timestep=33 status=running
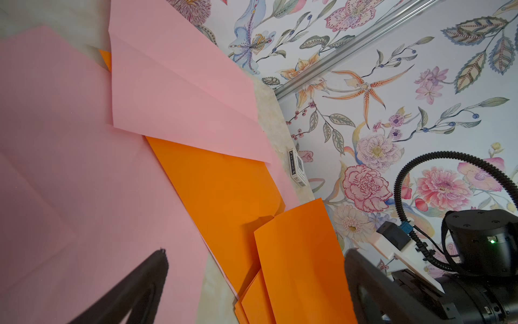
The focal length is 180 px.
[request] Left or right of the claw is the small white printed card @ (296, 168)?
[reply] right
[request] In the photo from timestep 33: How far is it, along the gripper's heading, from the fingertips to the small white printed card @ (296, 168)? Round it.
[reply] around 0.37 m
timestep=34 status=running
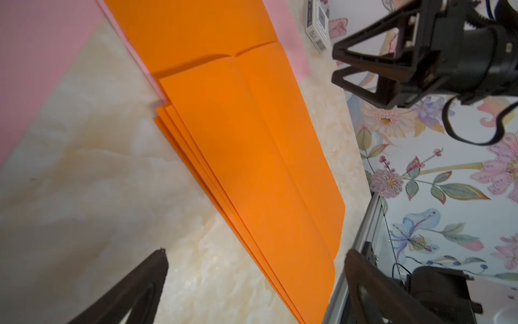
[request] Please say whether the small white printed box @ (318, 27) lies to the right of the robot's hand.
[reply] yes
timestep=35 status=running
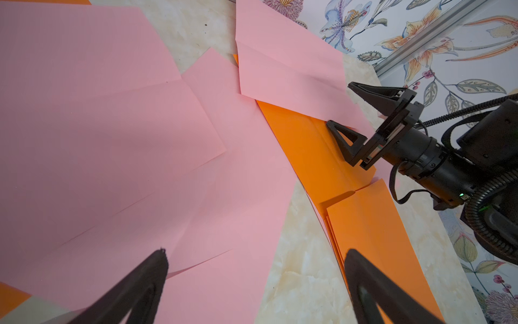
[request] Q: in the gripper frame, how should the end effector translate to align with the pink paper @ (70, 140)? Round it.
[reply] left 0.16 m; up 0.03 m
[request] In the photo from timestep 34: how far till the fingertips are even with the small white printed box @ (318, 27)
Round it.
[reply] around 0.37 m
